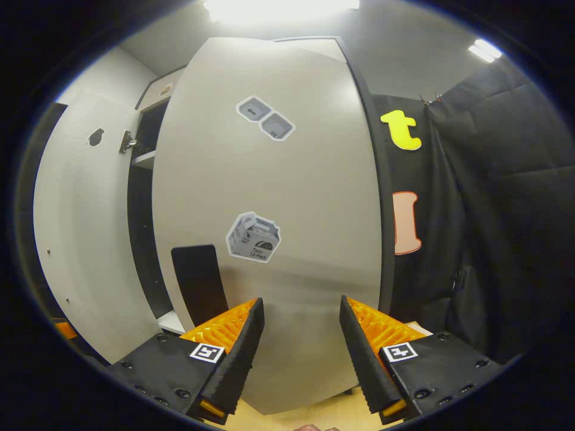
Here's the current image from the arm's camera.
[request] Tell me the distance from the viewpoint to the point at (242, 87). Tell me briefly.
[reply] The point at (242, 87) has a depth from the camera of 213 millimeters.
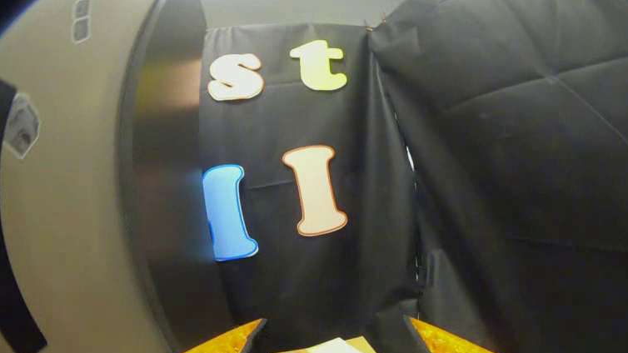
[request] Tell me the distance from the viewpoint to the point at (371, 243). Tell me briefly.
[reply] The point at (371, 243) has a depth from the camera of 813 millimeters.
